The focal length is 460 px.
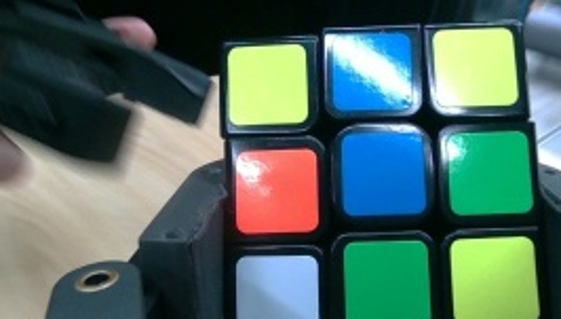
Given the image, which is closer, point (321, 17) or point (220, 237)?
point (220, 237)

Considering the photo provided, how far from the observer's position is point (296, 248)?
8.7 centimetres

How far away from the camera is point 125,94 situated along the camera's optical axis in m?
0.21

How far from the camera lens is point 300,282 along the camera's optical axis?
0.280 feet

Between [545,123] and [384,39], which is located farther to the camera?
[545,123]

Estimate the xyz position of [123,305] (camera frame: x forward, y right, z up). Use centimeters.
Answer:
(6.4, -2.1, -2.0)

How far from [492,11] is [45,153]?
166.2cm

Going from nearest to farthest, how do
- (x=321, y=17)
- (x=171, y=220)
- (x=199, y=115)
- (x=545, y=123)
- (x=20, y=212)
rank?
(x=171, y=220)
(x=199, y=115)
(x=20, y=212)
(x=321, y=17)
(x=545, y=123)

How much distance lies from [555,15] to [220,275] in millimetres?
3182

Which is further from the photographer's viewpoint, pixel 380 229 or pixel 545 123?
pixel 545 123

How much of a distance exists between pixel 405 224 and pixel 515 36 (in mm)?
42

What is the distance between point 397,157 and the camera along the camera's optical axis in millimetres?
85

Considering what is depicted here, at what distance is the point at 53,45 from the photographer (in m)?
0.19

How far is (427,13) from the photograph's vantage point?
133.2cm

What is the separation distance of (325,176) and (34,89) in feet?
0.30

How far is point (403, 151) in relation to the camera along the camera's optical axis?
0.09m

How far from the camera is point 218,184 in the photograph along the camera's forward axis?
9.1cm

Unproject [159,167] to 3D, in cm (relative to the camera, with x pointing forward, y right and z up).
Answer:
(39.7, -9.9, -0.7)

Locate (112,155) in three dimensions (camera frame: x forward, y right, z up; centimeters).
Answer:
(13.8, -4.7, 0.1)

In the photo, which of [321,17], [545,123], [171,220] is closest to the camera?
[171,220]

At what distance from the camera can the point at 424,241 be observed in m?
0.08

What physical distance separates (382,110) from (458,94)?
0.048 feet

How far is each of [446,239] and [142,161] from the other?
13.90 inches
